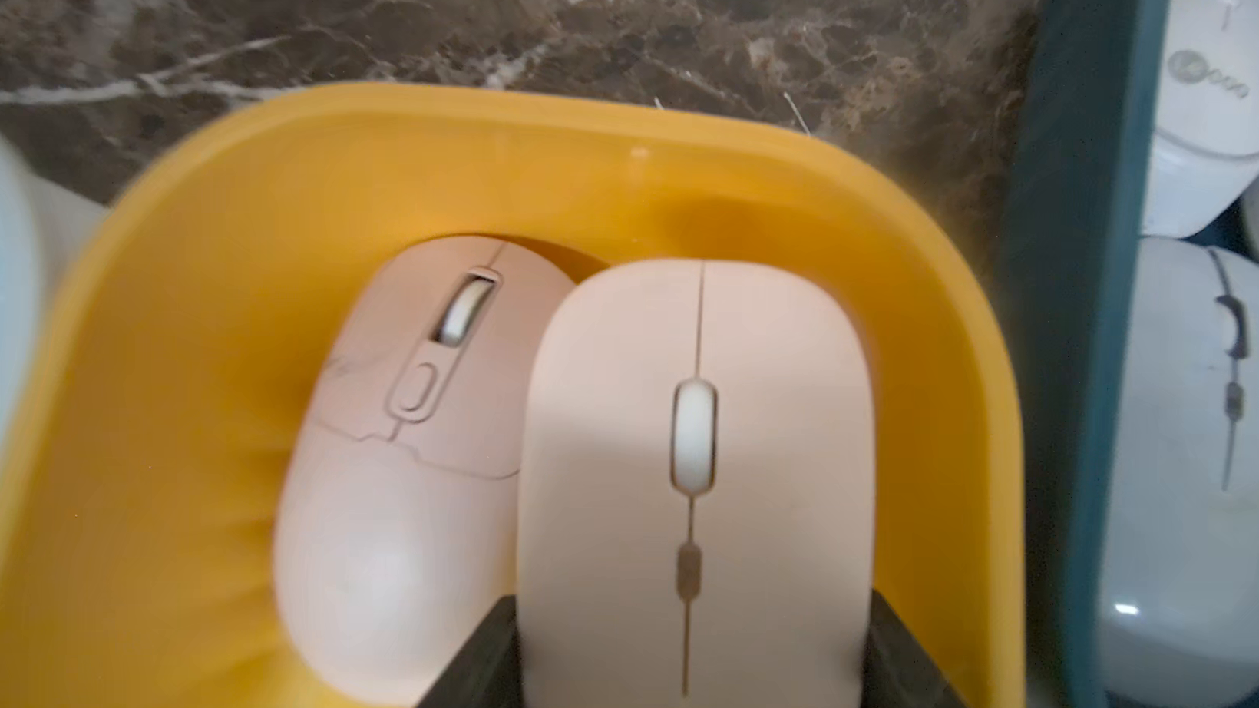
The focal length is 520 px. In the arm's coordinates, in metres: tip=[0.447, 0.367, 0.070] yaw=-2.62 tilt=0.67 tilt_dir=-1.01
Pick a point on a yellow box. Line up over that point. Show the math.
Yellow box: at (132, 676)
Going straight down, the gripper lands at: (691, 622)
Offset right in the image ≈ -0.101 m
Offset up in the image ≈ -0.010 m
Image right, in the arm's axes = (cos(yaw), sin(yaw)) = (cos(-2.62), sin(-2.62)) = (-0.867, -0.498)
Image up, in the arm's axes = (-sin(yaw), cos(yaw)) = (0.498, -0.867)
Move = offset right × image right + offset up × image up = -0.101 × (-0.867, -0.498) + (-0.010) × (0.498, -0.867) = (0.083, 0.059) m
New position = tip + move = (0.447, 0.367) + (0.083, 0.059) = (0.530, 0.426) m
Length of the move = √(0.083² + 0.059²) = 0.102 m
Lined up before the move (within 0.02 m)? 0.102 ≥ 0.02, so no
